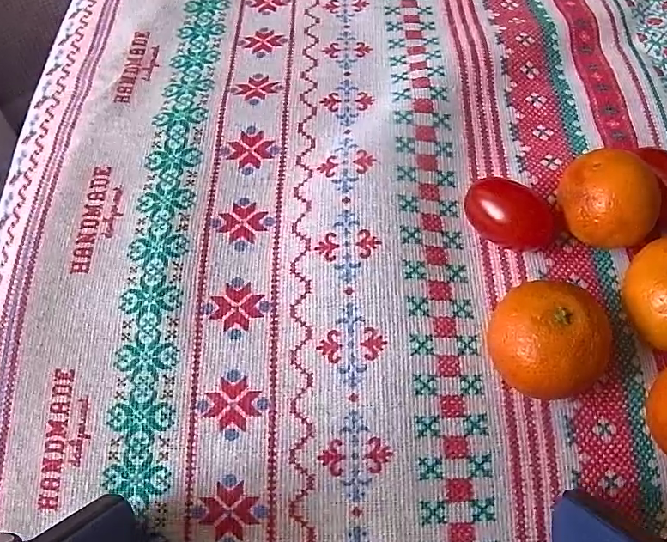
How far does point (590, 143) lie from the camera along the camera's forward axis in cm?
20.6

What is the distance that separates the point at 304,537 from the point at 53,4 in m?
0.465

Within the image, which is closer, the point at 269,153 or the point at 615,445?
the point at 615,445

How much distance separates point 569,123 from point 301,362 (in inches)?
5.00

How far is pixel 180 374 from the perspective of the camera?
0.171m

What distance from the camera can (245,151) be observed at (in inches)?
8.28

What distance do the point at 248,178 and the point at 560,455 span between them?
0.417ft

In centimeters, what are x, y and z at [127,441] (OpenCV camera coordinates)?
(-5.6, 4.5, 16.2)

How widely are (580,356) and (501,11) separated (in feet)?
0.532

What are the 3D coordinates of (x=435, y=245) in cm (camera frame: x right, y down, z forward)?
(3.0, -0.8, 18.8)

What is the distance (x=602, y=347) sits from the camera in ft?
0.488

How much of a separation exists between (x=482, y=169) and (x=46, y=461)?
0.160 meters

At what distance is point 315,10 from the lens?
0.249 m

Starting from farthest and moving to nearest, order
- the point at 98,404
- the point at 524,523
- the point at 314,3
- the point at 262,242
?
the point at 314,3 → the point at 262,242 → the point at 98,404 → the point at 524,523

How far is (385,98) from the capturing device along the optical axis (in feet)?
0.710

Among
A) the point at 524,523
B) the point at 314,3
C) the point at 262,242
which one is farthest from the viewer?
the point at 314,3

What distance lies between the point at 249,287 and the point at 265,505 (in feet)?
0.208

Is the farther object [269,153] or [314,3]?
[314,3]

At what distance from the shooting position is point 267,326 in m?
0.178

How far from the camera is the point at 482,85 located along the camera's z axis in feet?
0.717

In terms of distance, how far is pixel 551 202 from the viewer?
7.69 inches

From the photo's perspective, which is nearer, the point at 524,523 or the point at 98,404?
the point at 524,523

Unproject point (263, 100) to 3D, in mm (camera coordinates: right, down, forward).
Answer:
(-24, -60, 219)
